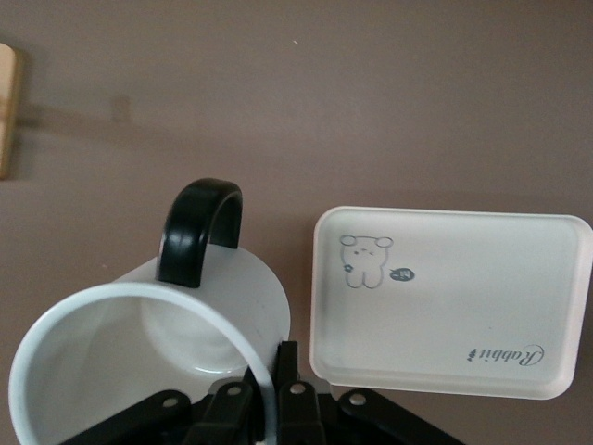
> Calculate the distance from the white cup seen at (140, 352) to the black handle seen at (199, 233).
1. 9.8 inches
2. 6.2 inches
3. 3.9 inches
3
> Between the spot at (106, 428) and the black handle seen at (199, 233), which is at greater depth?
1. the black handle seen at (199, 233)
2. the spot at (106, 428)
1
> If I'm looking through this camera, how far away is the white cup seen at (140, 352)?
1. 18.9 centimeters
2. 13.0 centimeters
1
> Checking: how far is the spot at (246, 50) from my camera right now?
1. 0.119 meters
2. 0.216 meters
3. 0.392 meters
3
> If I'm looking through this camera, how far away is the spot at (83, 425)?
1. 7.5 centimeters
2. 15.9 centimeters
2
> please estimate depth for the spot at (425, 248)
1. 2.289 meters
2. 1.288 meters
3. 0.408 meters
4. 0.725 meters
3
